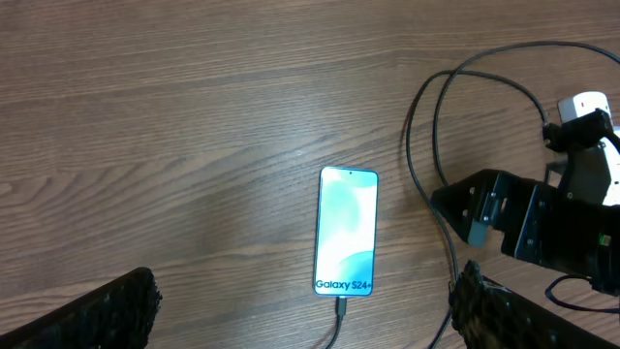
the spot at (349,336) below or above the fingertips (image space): Below.
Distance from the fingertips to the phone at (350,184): 12.2 inches.
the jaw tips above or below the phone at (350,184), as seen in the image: Below.
